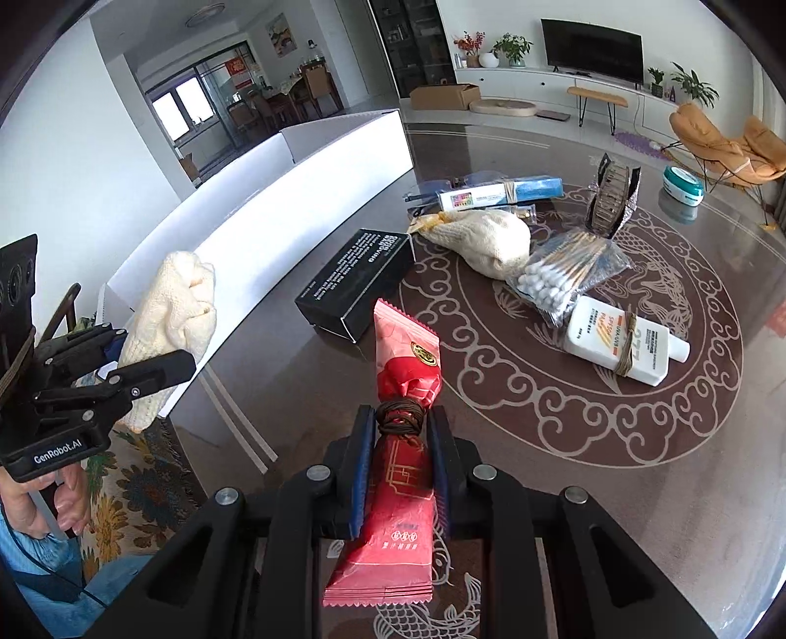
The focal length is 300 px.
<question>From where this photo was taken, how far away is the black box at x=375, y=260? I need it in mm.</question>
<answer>250 millimeters</answer>
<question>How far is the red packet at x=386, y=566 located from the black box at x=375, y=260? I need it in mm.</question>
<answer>224 millimeters</answer>
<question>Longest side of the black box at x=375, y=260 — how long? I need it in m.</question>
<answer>0.107 meters</answer>
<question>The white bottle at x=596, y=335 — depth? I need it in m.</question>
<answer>0.181 meters</answer>
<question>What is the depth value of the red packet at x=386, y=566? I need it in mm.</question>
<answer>68 millimeters</answer>
